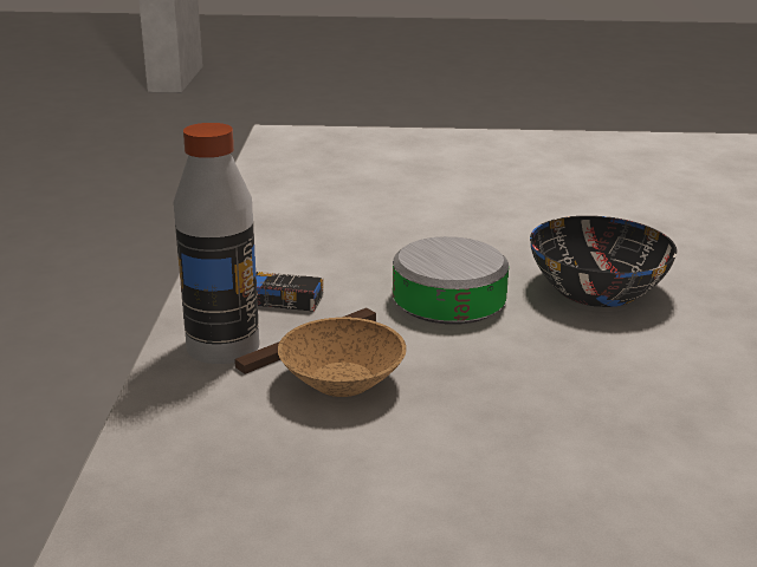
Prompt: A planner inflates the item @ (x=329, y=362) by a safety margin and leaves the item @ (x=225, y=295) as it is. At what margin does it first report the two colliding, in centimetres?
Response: 2.9cm

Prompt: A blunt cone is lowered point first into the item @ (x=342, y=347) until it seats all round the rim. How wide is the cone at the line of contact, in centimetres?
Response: 7.6cm

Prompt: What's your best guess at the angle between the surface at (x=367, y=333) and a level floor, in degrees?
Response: 52 degrees

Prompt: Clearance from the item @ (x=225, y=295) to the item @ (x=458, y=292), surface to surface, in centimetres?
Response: 10.7cm

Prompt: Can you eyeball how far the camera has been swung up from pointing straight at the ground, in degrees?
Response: 64 degrees

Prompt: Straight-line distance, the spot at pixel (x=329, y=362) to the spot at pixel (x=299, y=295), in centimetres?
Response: 8.4cm

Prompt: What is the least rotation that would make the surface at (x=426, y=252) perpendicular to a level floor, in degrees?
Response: 90 degrees

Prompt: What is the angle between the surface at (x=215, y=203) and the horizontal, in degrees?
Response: 69 degrees

